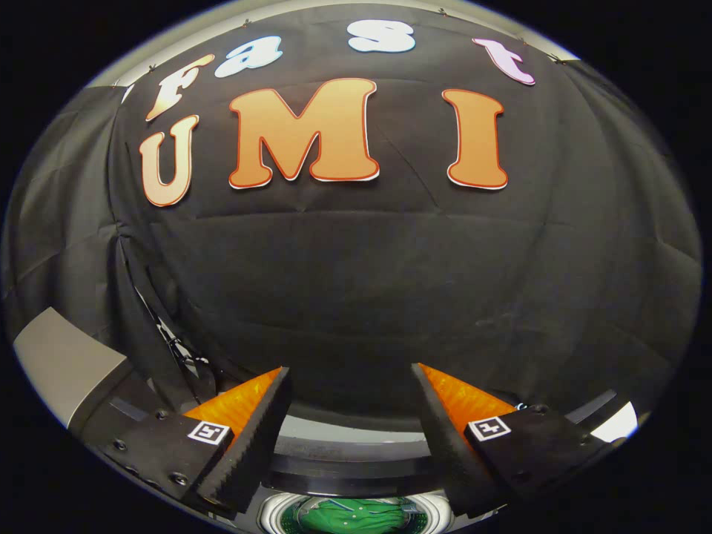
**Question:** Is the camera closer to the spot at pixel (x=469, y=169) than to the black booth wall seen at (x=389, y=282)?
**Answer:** yes

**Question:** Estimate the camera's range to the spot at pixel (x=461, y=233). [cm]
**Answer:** around 52.6cm

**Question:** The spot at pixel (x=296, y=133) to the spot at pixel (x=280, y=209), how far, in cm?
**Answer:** around 22.3cm

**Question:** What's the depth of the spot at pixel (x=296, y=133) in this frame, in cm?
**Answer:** around 48.5cm

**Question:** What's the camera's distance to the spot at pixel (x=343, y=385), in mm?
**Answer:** around 787mm

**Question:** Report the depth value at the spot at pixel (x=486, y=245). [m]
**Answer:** around 0.528m

